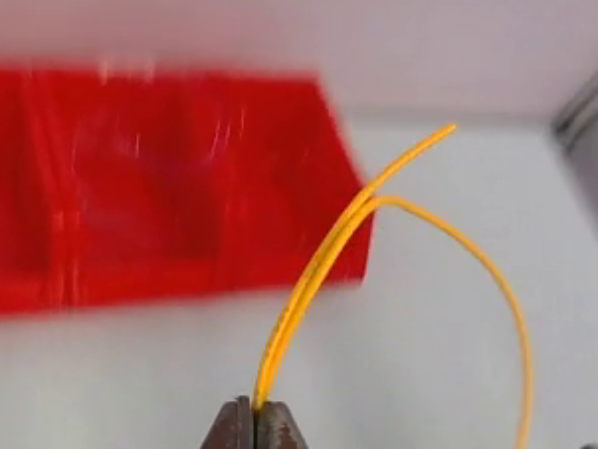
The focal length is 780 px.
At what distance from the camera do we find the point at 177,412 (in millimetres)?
552

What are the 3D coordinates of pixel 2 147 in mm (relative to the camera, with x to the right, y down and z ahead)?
(-221, -57, 577)

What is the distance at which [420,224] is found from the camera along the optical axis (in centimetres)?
78.5

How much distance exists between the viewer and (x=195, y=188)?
60.2cm

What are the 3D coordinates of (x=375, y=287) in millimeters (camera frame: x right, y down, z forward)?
(69, 59, 707)

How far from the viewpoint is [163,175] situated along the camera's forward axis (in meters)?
0.63

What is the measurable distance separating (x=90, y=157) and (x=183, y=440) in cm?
23.2

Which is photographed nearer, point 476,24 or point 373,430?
point 373,430

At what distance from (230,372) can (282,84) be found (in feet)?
0.82

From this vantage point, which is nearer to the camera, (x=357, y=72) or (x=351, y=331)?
(x=351, y=331)

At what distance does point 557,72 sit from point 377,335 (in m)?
0.38

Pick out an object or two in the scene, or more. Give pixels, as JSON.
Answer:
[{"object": "orange cable", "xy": [301, 287]}]

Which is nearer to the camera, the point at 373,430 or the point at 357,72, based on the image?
the point at 373,430

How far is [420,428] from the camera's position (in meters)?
0.63

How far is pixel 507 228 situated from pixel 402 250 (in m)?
0.15

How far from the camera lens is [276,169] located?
688 mm

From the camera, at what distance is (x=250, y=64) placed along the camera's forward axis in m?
0.72

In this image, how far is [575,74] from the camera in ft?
2.88
